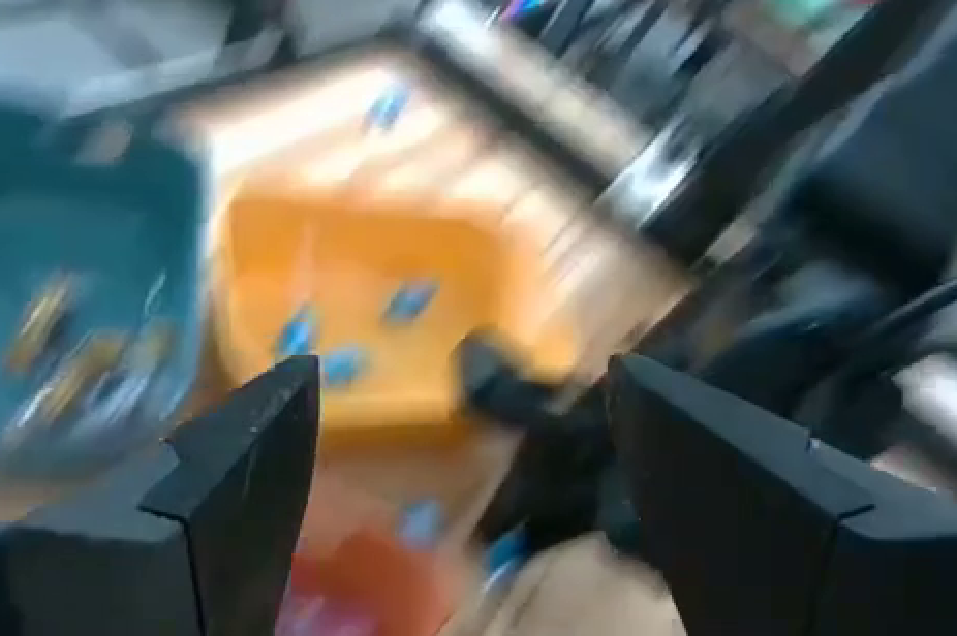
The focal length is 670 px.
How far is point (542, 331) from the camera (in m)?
0.417
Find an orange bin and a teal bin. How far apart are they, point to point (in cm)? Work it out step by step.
Orange bin: at (321, 250), depth ~ 44.6 cm
Teal bin: at (60, 199), depth ~ 42.3 cm
Offset across the image ~ 16.6 cm
Depth offset = 44.6 - 42.3 = 2.3 cm
Total distance = sqrt(offset across the image**2 + depth offset**2) = sqrt(16.6**2 + 2.3**2) = 16.8 cm
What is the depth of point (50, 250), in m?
0.404
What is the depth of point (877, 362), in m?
0.235
